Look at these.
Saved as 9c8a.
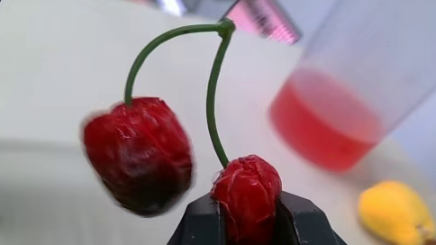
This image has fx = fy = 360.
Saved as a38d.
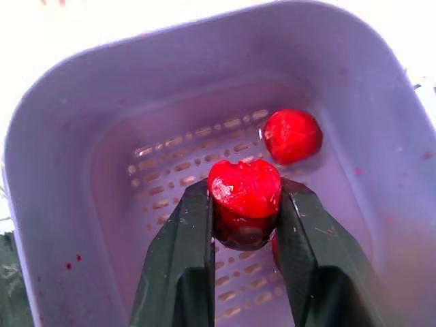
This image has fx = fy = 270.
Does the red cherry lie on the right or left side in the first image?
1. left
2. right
1
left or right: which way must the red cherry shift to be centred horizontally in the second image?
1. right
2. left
2
